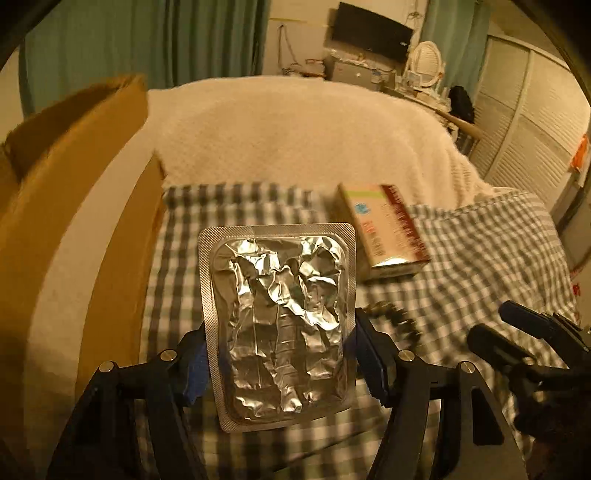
**How far off is the spot at pixel (184, 254) from whoever took this picture?
A. 15.6 inches B. 7.2 inches**
B

**Of the spot at pixel (437, 333) and the spot at pixel (393, 211), which one is farther from the camera?
A. the spot at pixel (393, 211) B. the spot at pixel (437, 333)**
A

**Is the camera closer to the spot at pixel (467, 246) than to the spot at pixel (389, 237)?
A. Yes B. No**
B

**Estimate the distance from the camera to the spot at pixel (159, 174).
A. 6.4 inches B. 9.2 inches C. 13.1 inches**
A

**Give me the range from the camera to the spot at pixel (282, 172).
A. 9.4 inches B. 30.9 inches C. 5.2 inches D. 17.1 inches**
A

**How far is the spot at pixel (159, 174) away from the spot at pixel (393, 211)?
A. 8.7 inches B. 4.0 inches**
A

